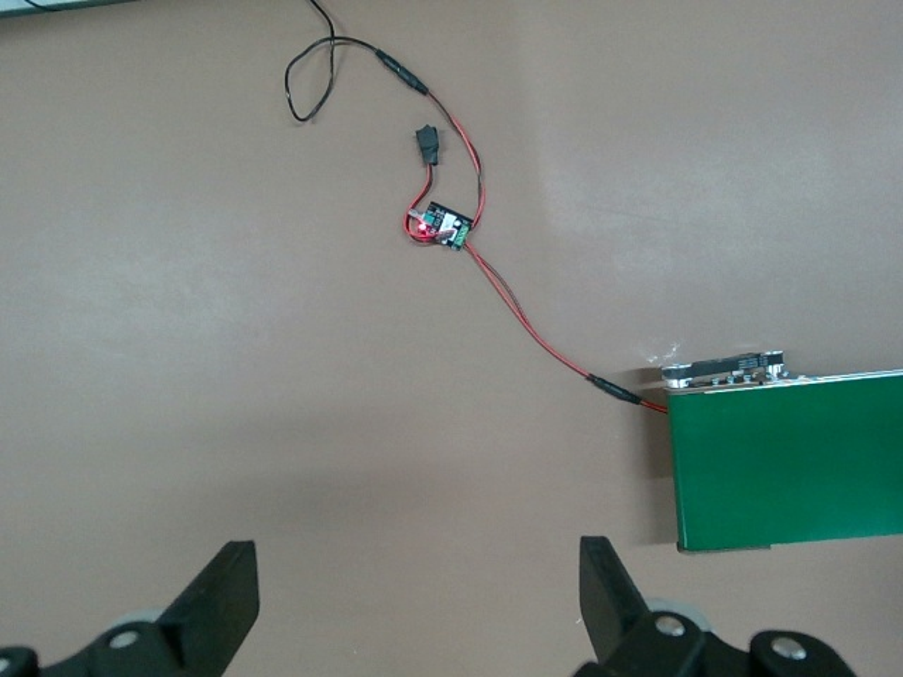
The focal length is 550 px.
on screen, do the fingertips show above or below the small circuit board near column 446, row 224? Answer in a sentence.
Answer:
In the photo, the fingertips are below the small circuit board near column 446, row 224.
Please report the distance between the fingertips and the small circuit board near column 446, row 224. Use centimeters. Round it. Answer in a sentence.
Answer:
The gap from the gripper tips to the small circuit board near column 446, row 224 is around 44cm.
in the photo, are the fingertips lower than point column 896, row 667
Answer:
No.
